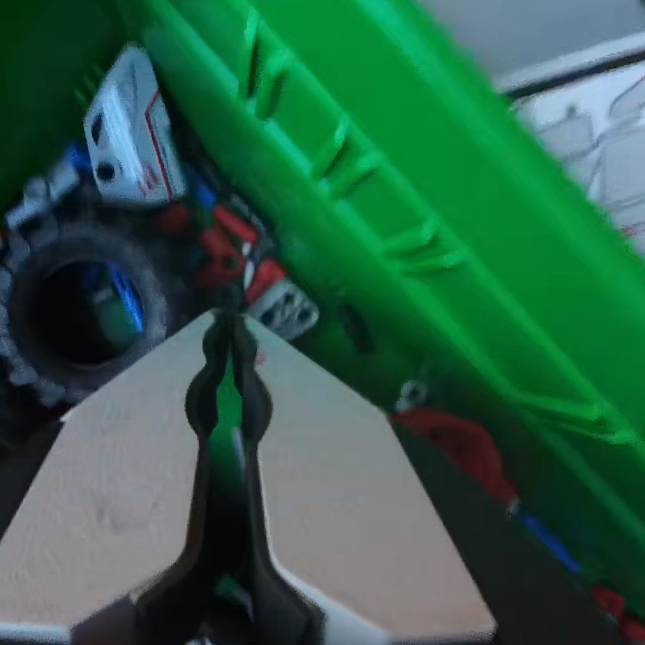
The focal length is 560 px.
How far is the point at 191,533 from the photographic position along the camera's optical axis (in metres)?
0.070

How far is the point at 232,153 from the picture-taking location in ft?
0.507

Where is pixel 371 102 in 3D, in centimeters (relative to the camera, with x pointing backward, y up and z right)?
(-9.6, 3.4, 0.6)

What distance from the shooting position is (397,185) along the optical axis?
0.351ft

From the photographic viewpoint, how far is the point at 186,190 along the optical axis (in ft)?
0.529

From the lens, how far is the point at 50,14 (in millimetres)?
116

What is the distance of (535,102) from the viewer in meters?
0.194

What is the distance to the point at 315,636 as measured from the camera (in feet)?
0.220

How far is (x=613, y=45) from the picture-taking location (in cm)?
19.9

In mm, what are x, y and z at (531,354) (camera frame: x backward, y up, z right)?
(-117, -7, 39)

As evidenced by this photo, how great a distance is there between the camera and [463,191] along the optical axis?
9.5cm
